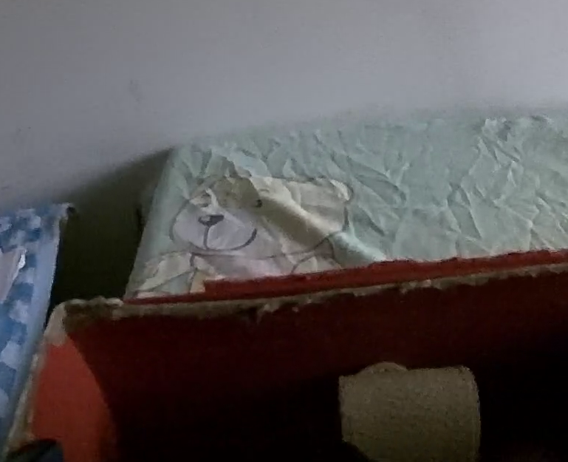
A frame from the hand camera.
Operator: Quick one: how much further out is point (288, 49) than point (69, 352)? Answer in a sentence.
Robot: Along the optical axis, point (288, 49) is offset behind point (69, 352) by 0.371 metres.
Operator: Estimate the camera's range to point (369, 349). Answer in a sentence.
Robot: Point (369, 349) appears at a camera distance of 0.181 metres.
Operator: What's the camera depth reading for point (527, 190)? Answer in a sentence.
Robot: The camera sees point (527, 190) at a depth of 0.455 metres.
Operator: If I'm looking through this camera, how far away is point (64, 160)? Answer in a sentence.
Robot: Point (64, 160) lies at roughly 0.584 metres from the camera.
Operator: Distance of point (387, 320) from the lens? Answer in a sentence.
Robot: Relative to the camera, point (387, 320) sits at a depth of 0.175 metres.
